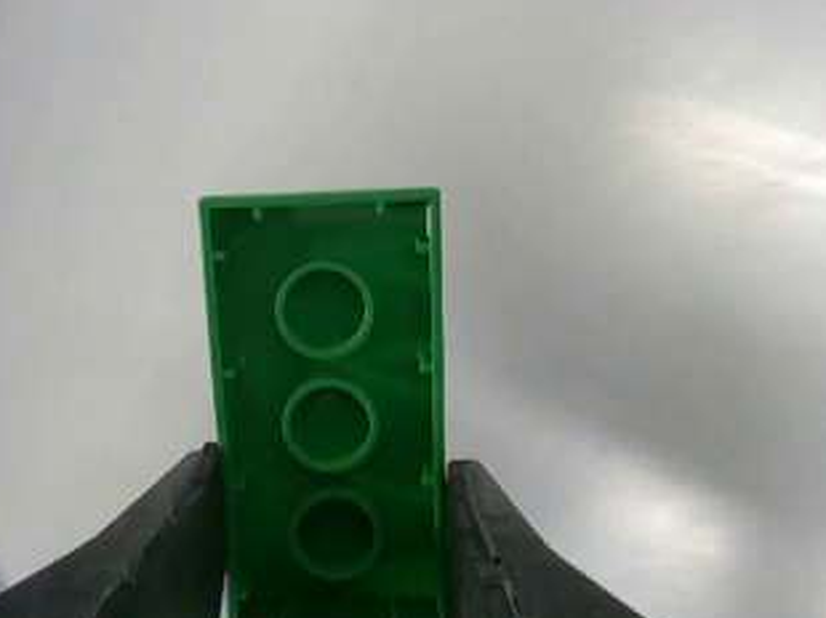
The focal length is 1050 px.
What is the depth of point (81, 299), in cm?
54.2
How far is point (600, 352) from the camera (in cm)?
32.8
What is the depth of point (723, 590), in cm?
29.9
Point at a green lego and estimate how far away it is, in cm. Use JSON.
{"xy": [318, 278], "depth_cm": 14.6}
